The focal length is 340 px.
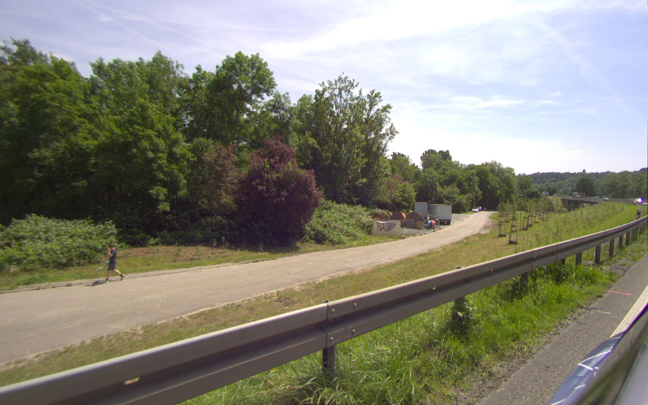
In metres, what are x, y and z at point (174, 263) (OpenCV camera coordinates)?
(-8.37, 3.63, 19.35)

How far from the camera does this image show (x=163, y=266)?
18.6 metres

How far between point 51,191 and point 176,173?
435 inches

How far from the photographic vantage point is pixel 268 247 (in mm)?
26910

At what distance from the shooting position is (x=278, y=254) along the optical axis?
2393 cm

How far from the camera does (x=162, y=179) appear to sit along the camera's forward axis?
25.9 m

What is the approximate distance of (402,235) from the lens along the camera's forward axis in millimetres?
38198

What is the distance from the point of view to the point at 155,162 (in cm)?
2445

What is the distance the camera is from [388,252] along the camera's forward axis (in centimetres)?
2634

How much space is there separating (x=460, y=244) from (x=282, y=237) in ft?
56.1

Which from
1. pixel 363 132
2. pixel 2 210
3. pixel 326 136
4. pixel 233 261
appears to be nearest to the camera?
pixel 233 261

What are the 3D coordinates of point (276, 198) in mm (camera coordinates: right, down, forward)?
(-3326, -16, 25697)

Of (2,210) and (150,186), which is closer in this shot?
(150,186)

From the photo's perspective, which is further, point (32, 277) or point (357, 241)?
point (357, 241)

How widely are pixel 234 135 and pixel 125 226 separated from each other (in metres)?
17.9

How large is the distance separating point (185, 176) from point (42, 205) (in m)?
11.5

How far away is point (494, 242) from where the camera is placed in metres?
32.2

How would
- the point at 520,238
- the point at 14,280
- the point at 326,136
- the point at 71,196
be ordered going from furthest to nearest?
the point at 326,136 > the point at 520,238 > the point at 71,196 > the point at 14,280

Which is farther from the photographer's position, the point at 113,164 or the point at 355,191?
the point at 355,191

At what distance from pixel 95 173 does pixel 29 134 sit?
7.58m

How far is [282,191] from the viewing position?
86.0 feet

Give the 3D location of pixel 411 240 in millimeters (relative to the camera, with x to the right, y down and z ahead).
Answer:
(9485, 4154, 34708)

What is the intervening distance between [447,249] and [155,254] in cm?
2299
